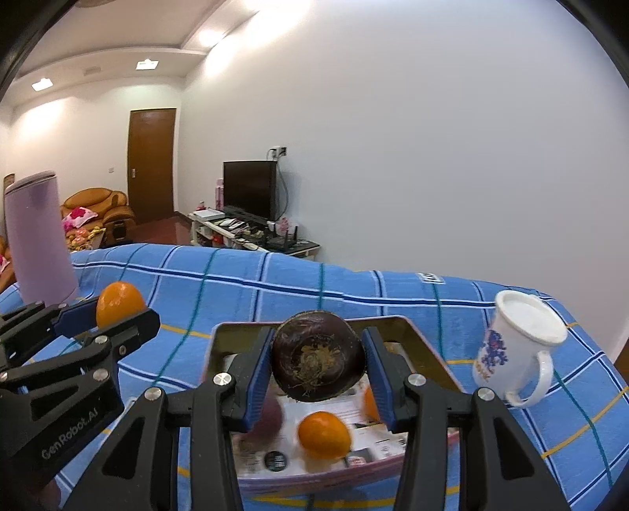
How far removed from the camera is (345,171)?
53.47 inches

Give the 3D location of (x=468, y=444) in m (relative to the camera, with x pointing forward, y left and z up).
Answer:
(0.052, -0.049, -0.057)

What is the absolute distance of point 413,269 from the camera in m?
1.22

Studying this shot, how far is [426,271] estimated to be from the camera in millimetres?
1175

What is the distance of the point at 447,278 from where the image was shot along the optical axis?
1.036 ft

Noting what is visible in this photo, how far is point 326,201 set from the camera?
4.963 feet

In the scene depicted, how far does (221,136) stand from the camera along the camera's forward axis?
2.25 meters

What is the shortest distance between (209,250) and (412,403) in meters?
0.34

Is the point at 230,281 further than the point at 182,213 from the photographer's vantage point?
No

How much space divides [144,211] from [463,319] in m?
4.67

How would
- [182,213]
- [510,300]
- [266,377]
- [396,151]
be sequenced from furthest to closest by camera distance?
1. [182,213]
2. [396,151]
3. [510,300]
4. [266,377]

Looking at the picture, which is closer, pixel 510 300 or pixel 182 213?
pixel 510 300

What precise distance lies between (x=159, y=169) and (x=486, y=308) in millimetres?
4712

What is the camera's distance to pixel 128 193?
10.048ft

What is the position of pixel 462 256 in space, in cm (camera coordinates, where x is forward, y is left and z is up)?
(101.6, -70.4, 6.8)

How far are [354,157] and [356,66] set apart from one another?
2.060ft

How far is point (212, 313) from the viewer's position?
279 millimetres
